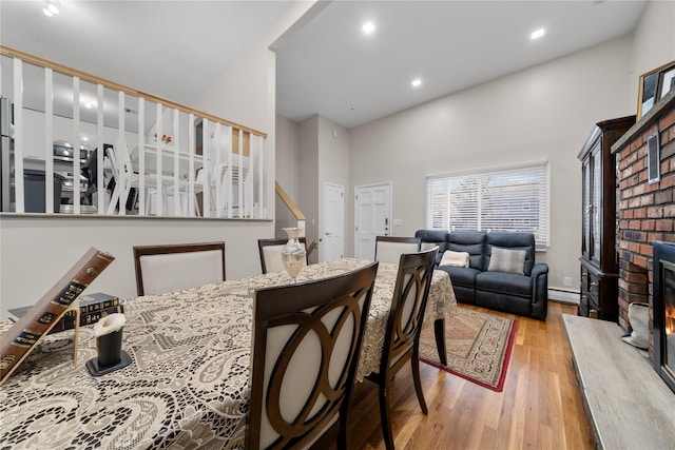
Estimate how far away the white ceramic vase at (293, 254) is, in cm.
131.3
